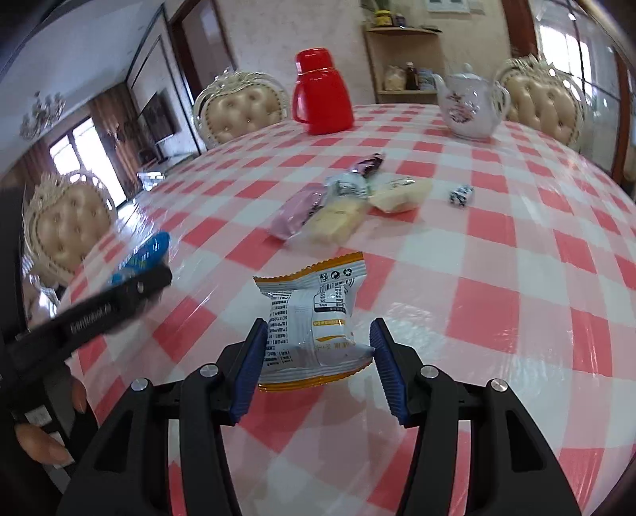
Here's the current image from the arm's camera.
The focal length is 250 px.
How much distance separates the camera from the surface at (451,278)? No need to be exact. 17 cm
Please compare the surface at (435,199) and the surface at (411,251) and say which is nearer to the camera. The surface at (411,251)
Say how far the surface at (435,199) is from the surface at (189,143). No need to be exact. 326 cm
